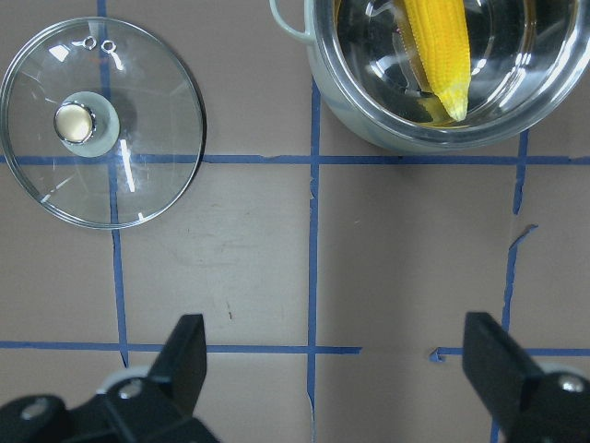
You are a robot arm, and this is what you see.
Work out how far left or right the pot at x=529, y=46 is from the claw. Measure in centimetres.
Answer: About 19.7 centimetres right.
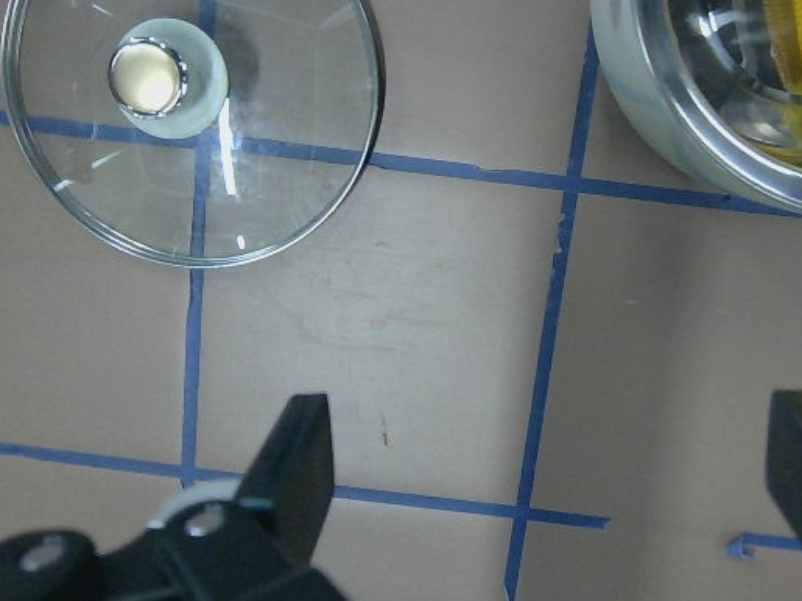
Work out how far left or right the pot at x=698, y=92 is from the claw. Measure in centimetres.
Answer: About 7.4 centimetres right.
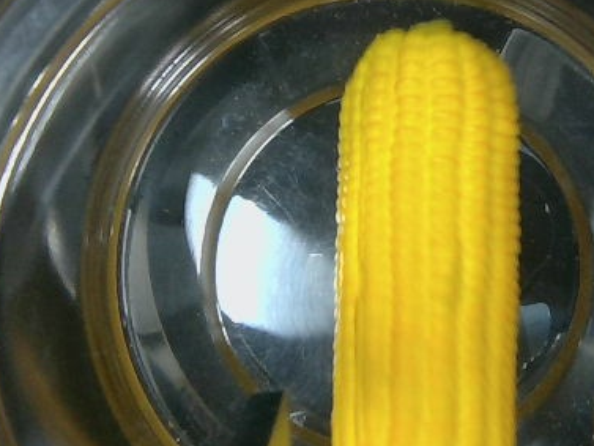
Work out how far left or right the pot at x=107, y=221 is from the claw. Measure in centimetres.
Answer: About 9.7 centimetres left.
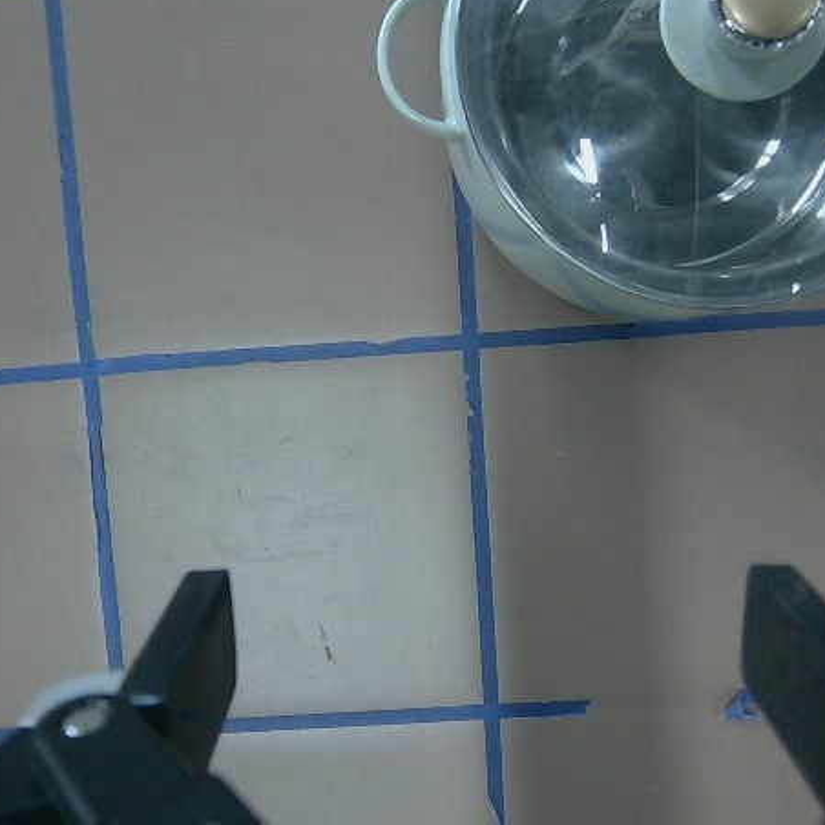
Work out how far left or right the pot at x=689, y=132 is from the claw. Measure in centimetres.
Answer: About 12.0 centimetres right.
